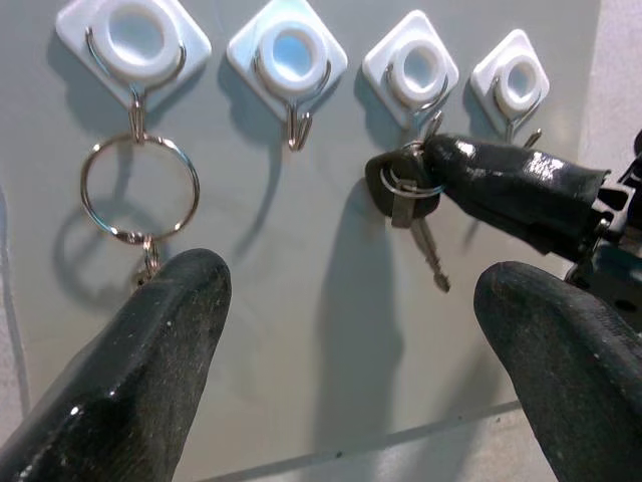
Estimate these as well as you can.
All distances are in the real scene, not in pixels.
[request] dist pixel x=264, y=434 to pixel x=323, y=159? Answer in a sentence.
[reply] The distance separating pixel x=264, y=434 and pixel x=323, y=159 is roughly 0.133 meters.
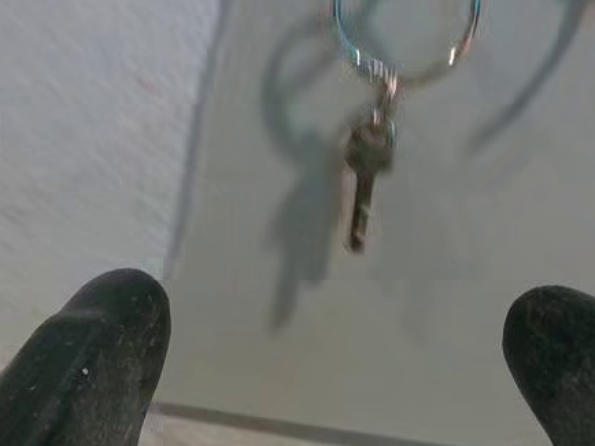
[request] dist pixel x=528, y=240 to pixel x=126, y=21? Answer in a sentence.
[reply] The distance separating pixel x=528, y=240 and pixel x=126, y=21 is roughly 0.132 meters.
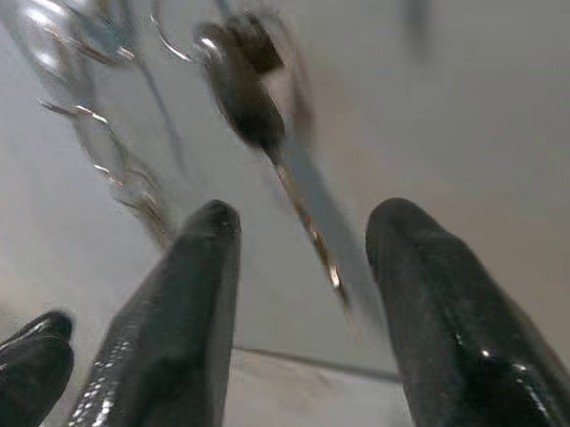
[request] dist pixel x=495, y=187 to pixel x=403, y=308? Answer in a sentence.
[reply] The distance separating pixel x=495, y=187 and pixel x=403, y=308 is roughly 0.038 meters.
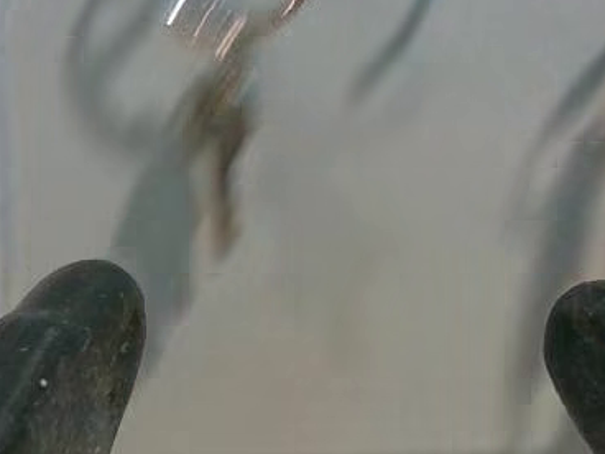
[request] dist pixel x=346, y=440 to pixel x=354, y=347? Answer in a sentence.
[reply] The distance separating pixel x=346, y=440 and pixel x=354, y=347 is roughly 0.032 meters.
